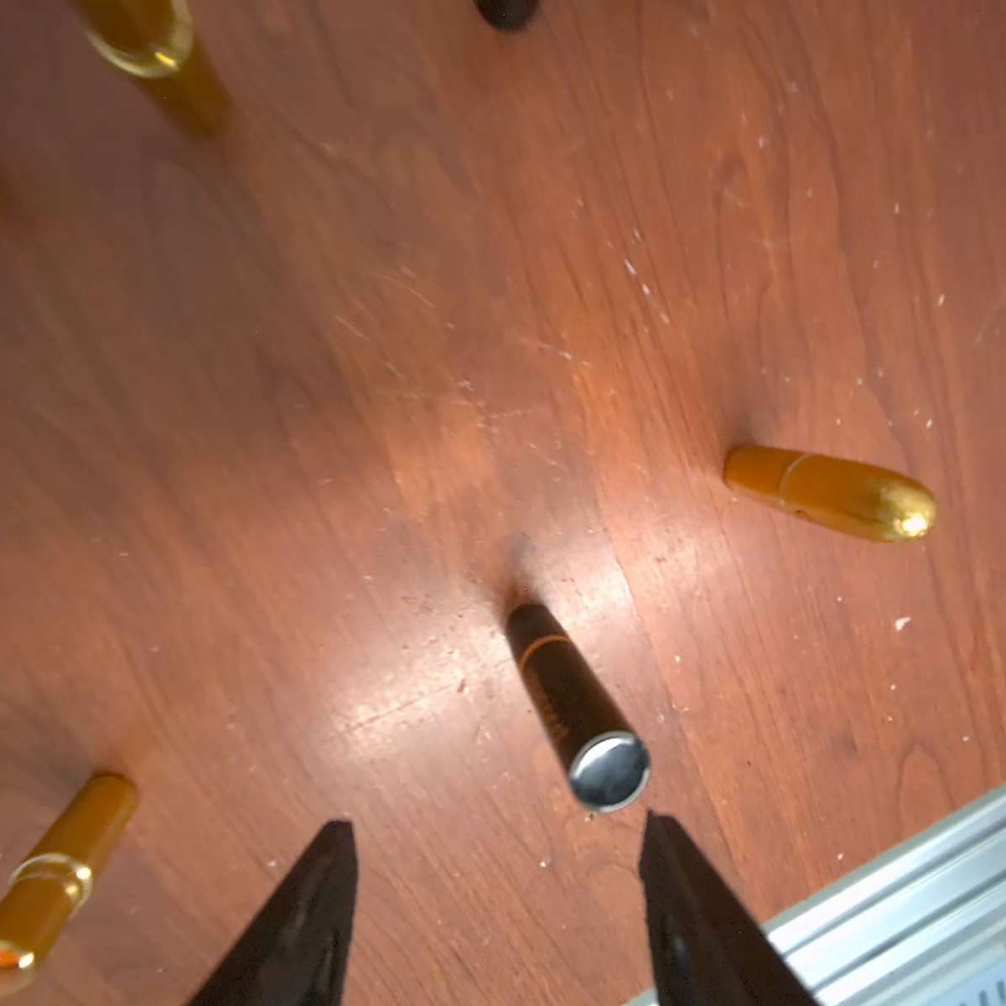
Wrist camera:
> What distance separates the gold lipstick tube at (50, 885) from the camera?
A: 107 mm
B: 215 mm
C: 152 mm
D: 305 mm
C
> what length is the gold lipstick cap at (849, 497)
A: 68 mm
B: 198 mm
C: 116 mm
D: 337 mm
A
